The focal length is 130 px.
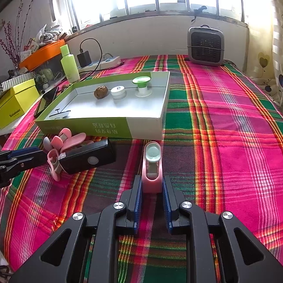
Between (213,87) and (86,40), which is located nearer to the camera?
(213,87)

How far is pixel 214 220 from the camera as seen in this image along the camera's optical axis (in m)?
0.061

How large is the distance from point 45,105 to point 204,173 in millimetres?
428

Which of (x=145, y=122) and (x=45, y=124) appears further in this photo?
(x=45, y=124)

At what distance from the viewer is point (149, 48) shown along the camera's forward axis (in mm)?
529

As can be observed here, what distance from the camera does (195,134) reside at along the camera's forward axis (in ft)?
0.522

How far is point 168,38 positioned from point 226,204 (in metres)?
0.655

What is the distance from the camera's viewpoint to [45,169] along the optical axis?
166mm

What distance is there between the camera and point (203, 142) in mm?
150

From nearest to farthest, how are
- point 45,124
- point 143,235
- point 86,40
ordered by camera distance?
point 143,235 < point 45,124 < point 86,40

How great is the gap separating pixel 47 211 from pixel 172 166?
0.163 m

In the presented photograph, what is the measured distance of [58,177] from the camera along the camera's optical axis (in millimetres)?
147

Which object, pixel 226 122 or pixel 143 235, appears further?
pixel 226 122

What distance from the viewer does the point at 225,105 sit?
191 mm

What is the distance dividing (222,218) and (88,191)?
0.427ft

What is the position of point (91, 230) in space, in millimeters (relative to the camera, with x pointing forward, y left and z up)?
(63, 31, -52)

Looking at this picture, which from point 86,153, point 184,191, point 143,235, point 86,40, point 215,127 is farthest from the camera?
point 86,40

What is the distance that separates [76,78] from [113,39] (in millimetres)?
310

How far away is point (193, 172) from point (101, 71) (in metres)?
0.475

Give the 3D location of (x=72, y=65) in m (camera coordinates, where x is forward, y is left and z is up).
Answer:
(0.368, 0.243, 0.265)

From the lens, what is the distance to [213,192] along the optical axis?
4.29 inches

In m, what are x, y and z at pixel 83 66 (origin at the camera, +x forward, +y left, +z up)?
(0.473, 0.257, 0.324)

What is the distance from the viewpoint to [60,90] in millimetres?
389
